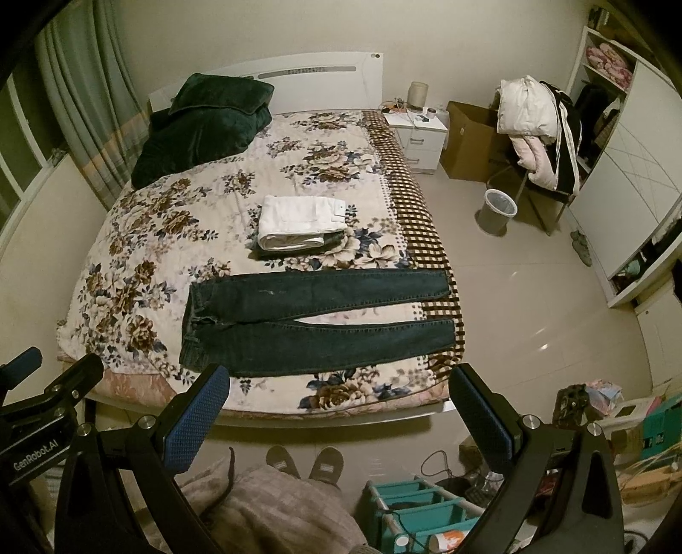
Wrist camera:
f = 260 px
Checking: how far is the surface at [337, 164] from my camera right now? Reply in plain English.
I'd say 1.18 m.
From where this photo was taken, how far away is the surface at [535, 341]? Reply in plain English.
Close to 1.21 m.
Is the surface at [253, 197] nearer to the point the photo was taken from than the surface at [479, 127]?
yes
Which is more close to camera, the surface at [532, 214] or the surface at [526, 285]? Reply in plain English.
The nearer one is the surface at [526, 285].
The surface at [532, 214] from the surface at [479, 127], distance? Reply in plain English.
Roughly 0.90 m.
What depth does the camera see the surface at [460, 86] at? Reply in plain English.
The depth is 1.46 m.
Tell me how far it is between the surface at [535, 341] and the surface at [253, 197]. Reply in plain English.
Roughly 1.73 m in a straight line.
